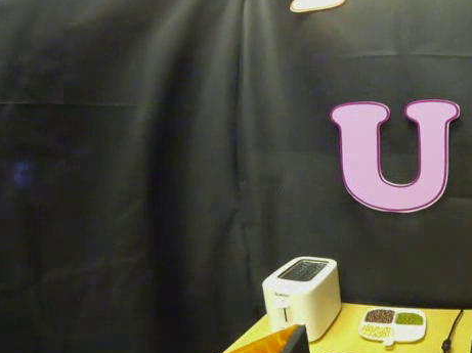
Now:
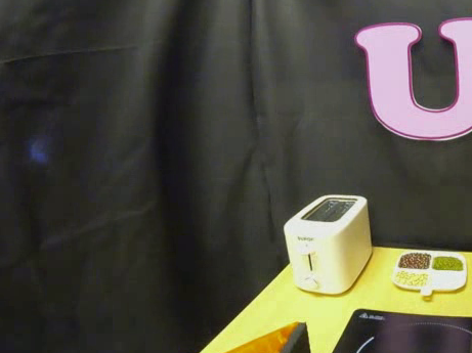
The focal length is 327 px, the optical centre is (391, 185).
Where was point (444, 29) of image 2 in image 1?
[410, 110]
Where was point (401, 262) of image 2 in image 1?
[367, 317]
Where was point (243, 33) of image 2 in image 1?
[231, 99]
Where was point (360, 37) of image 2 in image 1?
[336, 114]
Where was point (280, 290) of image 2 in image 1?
[257, 337]
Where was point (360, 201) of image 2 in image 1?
[331, 263]
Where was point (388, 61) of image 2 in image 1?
[359, 139]
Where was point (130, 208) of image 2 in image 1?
[125, 255]
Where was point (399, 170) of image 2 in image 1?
[367, 236]
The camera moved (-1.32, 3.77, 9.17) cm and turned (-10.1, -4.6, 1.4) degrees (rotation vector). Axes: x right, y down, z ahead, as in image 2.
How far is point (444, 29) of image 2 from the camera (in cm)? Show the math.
In image 1: (410, 110)
Lens distortion: too large to triangulate
Estimated depth ≈ 60.7 cm
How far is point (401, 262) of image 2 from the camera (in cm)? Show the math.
In image 1: (367, 317)
Lens distortion: too large to triangulate
Estimated depth ≈ 70.6 cm
